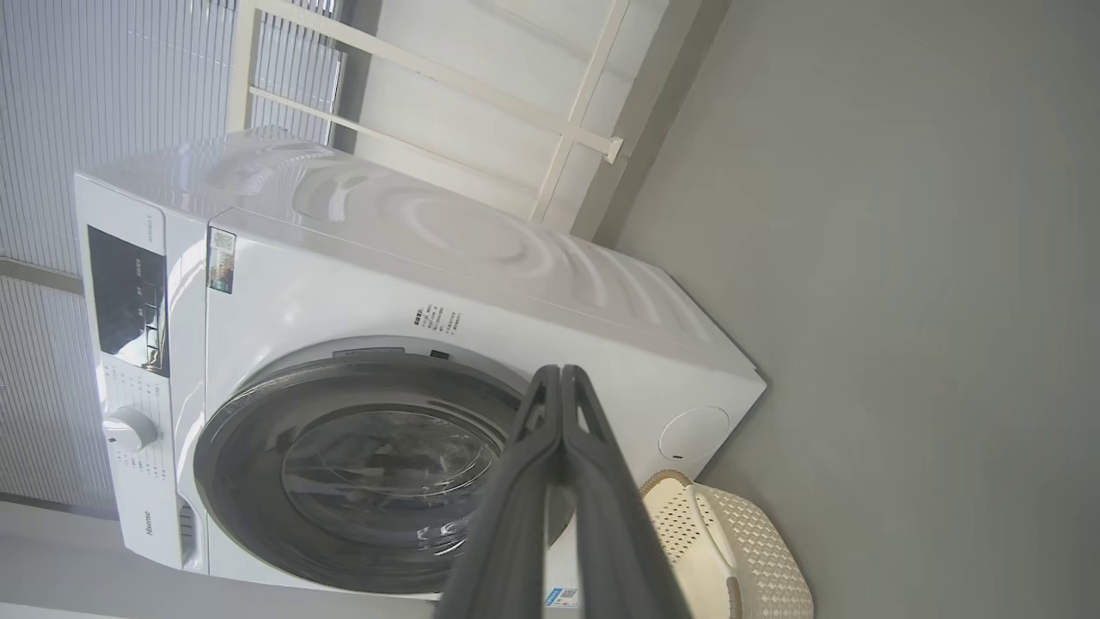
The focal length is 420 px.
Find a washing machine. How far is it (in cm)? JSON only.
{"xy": [333, 310], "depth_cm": 42.2}
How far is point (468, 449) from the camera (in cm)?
54.6
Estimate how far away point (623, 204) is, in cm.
109.8
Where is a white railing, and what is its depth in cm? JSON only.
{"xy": [326, 27], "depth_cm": 92.3}
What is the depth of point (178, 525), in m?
0.550
